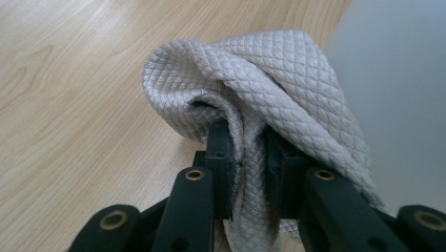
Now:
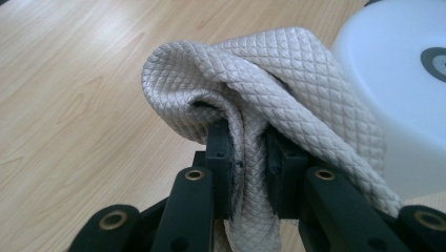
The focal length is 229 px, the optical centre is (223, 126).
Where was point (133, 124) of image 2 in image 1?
[90, 106]
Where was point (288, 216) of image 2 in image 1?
on the gripper
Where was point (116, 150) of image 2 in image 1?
[66, 140]
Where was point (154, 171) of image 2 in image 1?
[115, 167]
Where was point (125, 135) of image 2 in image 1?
[80, 121]
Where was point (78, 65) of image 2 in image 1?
[20, 31]
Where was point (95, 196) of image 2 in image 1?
[35, 202]
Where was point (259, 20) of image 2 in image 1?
out of view
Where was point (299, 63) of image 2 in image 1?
moved
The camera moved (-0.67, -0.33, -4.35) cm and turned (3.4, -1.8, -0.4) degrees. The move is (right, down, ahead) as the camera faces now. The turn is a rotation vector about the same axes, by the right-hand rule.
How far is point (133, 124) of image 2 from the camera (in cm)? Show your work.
In image 1: (90, 106)
Lens distortion: small
With the camera's turn undone = (90, 106) rotated by (-3.4, 1.8, 0.4) degrees = (100, 119)
Parallax in x = 100 − 133 = -33 px
Pixels from centre = 100 − 223 = -123 px
Depth = (focal length × move right − pixels from centre × move ahead) / parallax = (229 × (-0.67) − (-123) × (-4.35)) / (-33) = (-153.43 − 535.05) / (-33) = -688.48 / (-33) = 20.9 cm
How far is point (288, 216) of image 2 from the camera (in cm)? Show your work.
In image 1: it moves with the camera, so can't triangulate
Depth by eye ≈ 7.8 cm
